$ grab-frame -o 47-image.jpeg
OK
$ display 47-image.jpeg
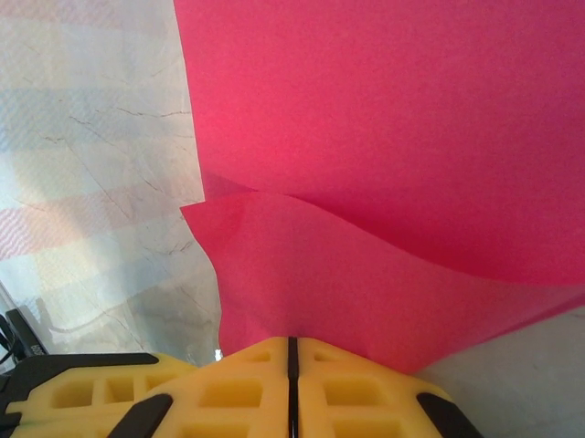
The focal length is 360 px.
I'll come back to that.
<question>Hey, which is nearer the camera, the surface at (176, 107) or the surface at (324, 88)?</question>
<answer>the surface at (324, 88)</answer>
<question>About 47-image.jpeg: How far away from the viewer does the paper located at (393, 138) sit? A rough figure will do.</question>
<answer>6 centimeters</answer>
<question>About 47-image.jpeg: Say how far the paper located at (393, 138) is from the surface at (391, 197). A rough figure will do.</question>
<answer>1 centimeter</answer>
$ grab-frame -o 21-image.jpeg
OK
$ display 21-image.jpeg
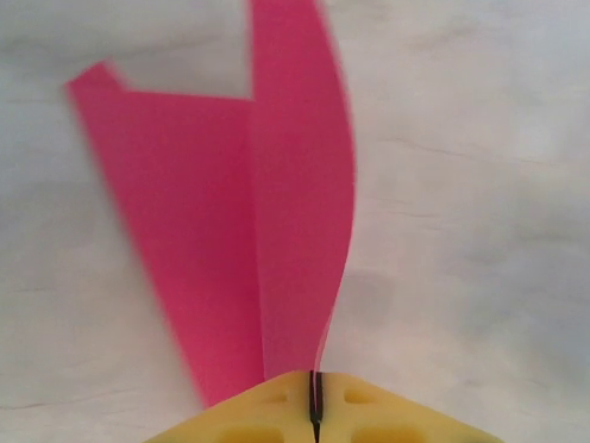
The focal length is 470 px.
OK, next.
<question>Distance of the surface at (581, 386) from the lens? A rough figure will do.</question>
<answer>27 centimeters</answer>
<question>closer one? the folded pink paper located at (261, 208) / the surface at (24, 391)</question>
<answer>the surface at (24, 391)</answer>
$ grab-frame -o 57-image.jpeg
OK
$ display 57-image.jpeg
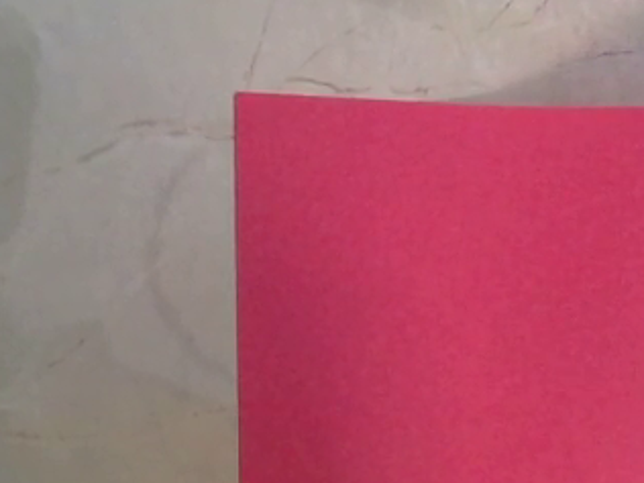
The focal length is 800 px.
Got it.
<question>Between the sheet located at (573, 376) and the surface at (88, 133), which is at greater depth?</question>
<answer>the sheet located at (573, 376)</answer>
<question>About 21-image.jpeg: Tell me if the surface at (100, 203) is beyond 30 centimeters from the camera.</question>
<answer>no</answer>
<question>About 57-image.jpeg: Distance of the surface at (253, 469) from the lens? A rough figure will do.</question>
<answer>8 centimeters</answer>
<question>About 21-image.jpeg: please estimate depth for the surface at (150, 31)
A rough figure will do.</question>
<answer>16 centimeters</answer>
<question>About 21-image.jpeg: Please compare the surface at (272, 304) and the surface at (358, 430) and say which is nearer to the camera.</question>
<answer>the surface at (358, 430)</answer>
